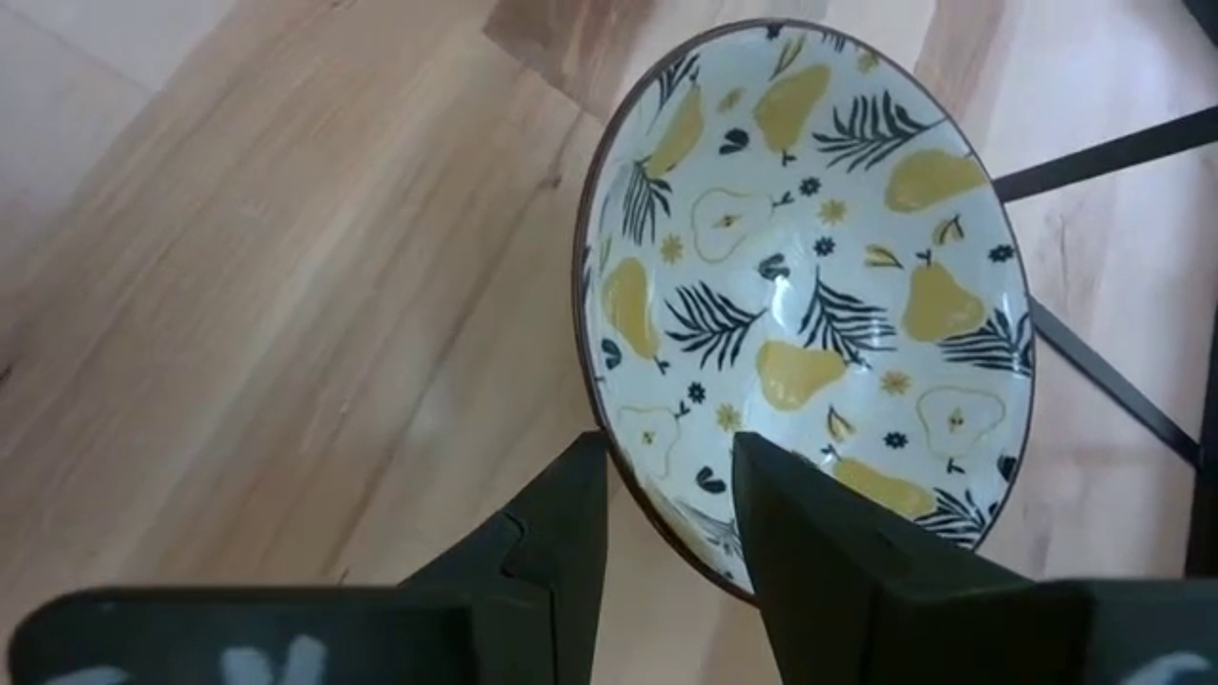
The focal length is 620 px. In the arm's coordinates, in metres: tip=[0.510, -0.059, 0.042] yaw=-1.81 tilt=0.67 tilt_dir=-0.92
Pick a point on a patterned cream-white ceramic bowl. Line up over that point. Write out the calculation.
Patterned cream-white ceramic bowl: at (802, 288)
Spot straight below the gripper: (565, 446)
Offset right in the picture ~ 0.057 m
Offset up in the picture ~ 0.042 m
Picture right, in the arm's axes = (cos(yaw), sin(yaw)) = (cos(-1.81), sin(-1.81)) = (-0.237, -0.972)
Picture up, in the arm's axes = (-sin(yaw), cos(yaw)) = (0.972, -0.237)
Move = offset right * picture right + offset up * picture up = 0.057 * (-0.237, -0.972) + 0.042 * (0.972, -0.237) = (0.027, -0.065) m
New position = tip + move = (0.510, -0.059) + (0.027, -0.065) = (0.537, -0.124) m
Distance to move = sqrt(0.027**2 + (-0.065)**2) = 0.070 m
Lined up already (within 0.02 m)? 0.070 >= 0.02, so no
